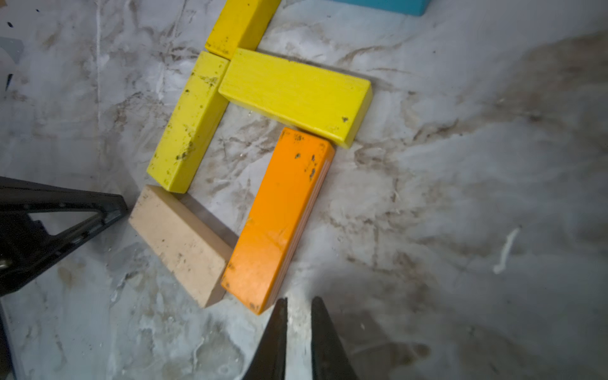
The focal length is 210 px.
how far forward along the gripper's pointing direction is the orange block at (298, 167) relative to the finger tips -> 0.037 m.
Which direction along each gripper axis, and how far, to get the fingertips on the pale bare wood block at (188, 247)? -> Left 0.067 m; up 0.002 m; forward 0.035 m.
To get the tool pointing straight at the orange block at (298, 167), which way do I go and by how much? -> Left 0.001 m; up 0.049 m.
